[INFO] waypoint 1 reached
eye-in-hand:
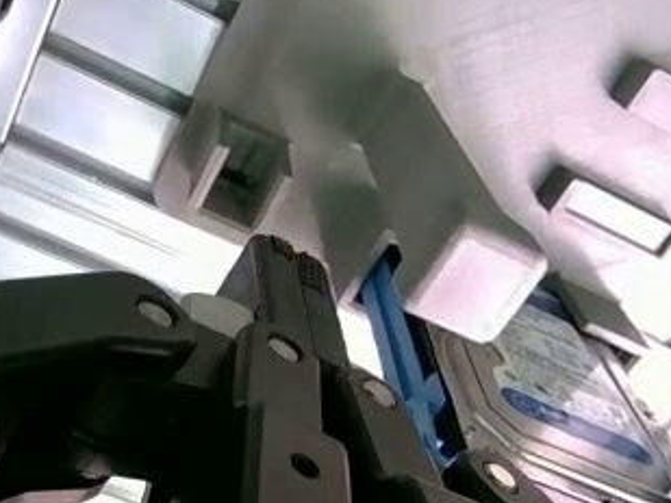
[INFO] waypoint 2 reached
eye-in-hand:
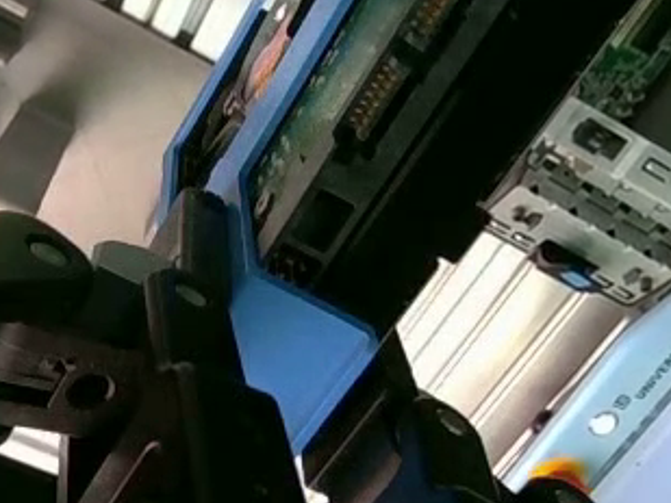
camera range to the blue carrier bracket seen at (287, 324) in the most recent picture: 13.5cm.
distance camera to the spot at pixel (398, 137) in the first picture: 30.9cm.
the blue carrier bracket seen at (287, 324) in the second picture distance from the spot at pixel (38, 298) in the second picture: 4.5cm.
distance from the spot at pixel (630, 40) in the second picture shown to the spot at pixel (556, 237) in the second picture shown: 14.1cm.
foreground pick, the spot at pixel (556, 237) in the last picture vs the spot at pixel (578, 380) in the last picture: The spot at pixel (556, 237) in the last picture.
